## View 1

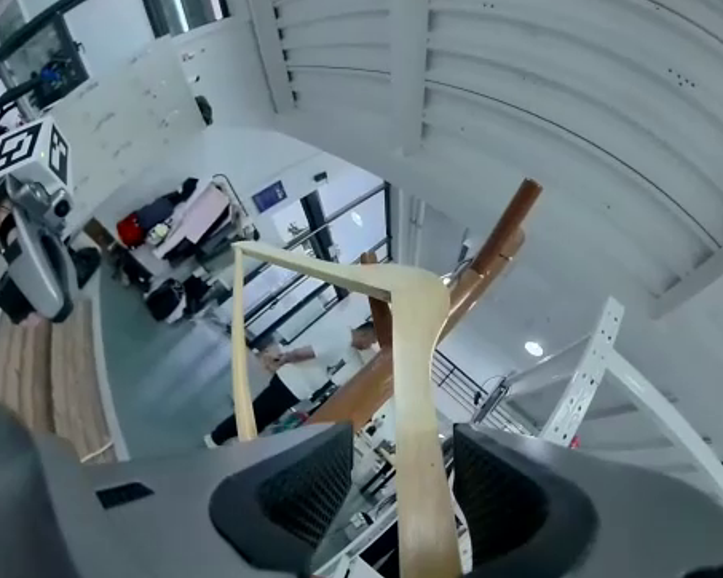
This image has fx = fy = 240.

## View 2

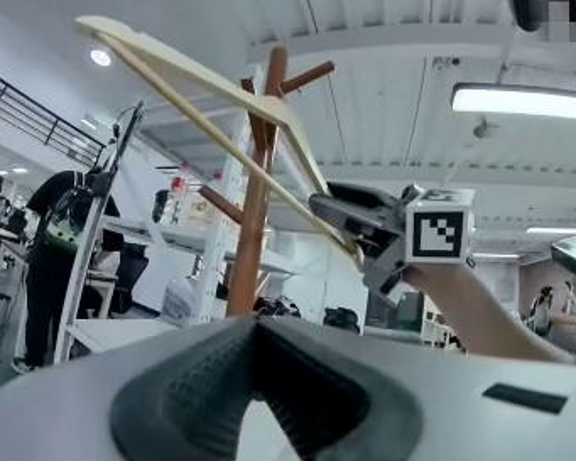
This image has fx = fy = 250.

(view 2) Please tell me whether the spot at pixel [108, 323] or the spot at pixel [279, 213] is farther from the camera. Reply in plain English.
Probably the spot at pixel [279, 213].
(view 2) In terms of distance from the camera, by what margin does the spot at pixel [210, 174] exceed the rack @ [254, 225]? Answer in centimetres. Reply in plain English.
I'd say 107.2 centimetres.
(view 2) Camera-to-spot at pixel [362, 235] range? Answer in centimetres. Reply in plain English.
Maybe 32.1 centimetres.
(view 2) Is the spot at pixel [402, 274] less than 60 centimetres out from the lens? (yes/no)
Yes
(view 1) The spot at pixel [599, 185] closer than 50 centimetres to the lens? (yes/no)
No
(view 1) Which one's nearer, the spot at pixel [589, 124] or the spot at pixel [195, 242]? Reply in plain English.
The nearer one is the spot at pixel [589, 124].
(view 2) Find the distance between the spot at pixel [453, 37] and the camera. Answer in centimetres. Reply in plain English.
Roughly 113.2 centimetres from the viewpoint.
